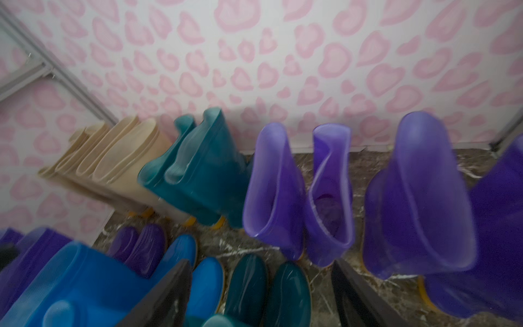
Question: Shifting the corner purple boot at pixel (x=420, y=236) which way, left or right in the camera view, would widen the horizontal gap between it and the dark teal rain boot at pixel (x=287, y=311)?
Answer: Right.

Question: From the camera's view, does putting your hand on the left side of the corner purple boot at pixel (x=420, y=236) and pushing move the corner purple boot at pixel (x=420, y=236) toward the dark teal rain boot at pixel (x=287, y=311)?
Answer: No.

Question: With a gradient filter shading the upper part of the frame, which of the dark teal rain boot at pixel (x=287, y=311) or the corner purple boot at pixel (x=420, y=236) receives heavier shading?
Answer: The corner purple boot.

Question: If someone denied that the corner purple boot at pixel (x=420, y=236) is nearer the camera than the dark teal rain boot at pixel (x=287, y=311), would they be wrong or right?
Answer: Wrong.

